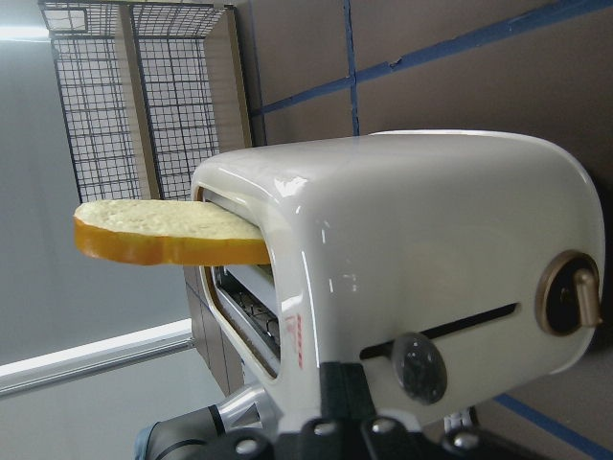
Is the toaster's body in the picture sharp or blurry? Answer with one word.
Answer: Sharp
How far is pixel <521, 196> from where the picture was taken? [centimetres] Format: JSON
Answer: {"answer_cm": 19.3}
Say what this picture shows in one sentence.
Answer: A white toaster with a slice of bread sticking out of its slot sits on a brown surface marked with blue lines, with wire-mesh baskets behind it.
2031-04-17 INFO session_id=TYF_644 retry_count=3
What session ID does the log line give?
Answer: The session ID is TYF_644.
The grey lever knob at <419, 366> — depth? [centimetres] Format: JSON
Answer: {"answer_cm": 15.9}
Where along the depth axis is pixel <285, 231>, counting from the camera? [centimetres] Format: JSON
Answer: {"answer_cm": 17.3}
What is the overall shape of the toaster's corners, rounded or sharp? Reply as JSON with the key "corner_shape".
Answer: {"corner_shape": "rounded"}
Report the depth value at pixel <189, 90>. [centimetres] Format: JSON
Answer: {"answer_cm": 82.5}
